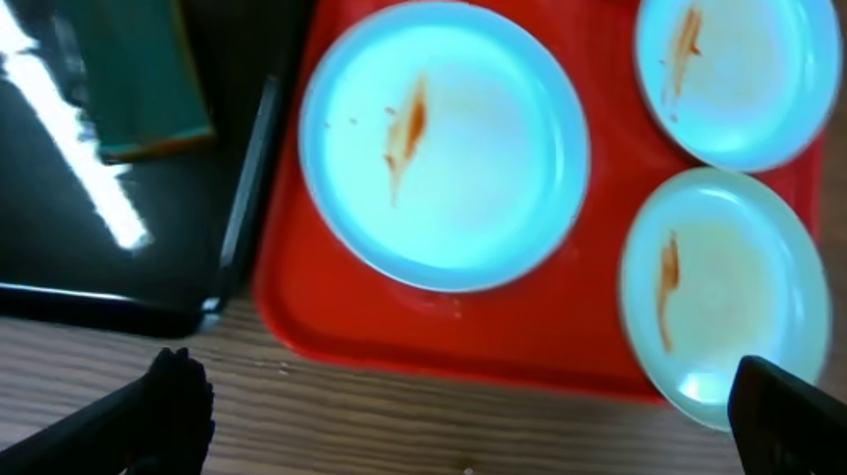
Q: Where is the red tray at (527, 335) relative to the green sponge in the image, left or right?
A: right
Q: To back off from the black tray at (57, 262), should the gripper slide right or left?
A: right
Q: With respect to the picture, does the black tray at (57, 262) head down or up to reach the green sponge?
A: up
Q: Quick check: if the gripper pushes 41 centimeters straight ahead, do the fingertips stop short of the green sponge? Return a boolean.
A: False
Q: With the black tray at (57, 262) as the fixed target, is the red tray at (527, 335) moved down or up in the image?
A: up
